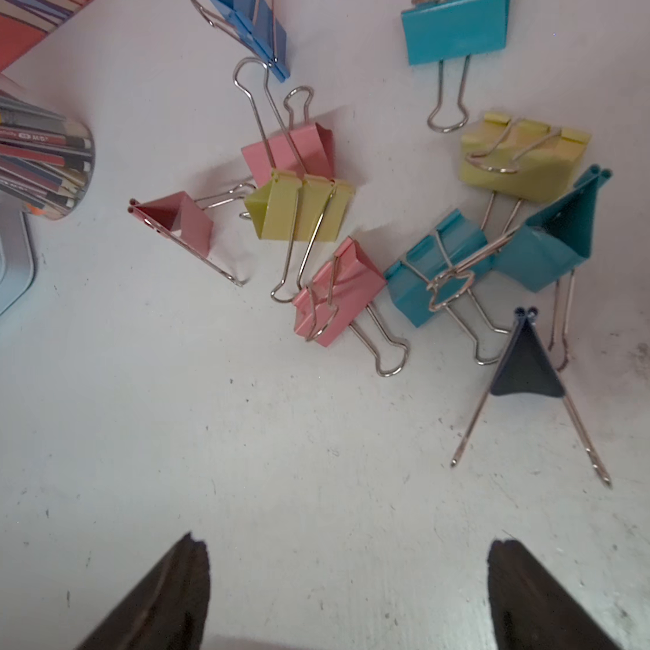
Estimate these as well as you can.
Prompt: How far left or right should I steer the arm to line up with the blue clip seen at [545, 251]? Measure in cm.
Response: right by 7.1

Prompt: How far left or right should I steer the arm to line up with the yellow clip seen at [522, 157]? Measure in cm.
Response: right by 7.4

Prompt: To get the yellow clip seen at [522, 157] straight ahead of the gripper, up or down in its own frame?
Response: up

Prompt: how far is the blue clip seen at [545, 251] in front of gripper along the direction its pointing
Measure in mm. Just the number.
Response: 86

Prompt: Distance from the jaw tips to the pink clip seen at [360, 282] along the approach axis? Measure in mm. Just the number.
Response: 128

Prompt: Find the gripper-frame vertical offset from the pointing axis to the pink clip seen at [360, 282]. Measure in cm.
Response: up by 2.4

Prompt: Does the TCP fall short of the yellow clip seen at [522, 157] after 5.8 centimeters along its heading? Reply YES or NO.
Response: YES

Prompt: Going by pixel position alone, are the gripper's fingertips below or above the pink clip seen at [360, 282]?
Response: below

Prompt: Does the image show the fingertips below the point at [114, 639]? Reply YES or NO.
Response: NO

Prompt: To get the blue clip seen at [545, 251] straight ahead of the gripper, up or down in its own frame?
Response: up

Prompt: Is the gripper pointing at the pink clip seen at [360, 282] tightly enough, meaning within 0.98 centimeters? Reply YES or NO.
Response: NO

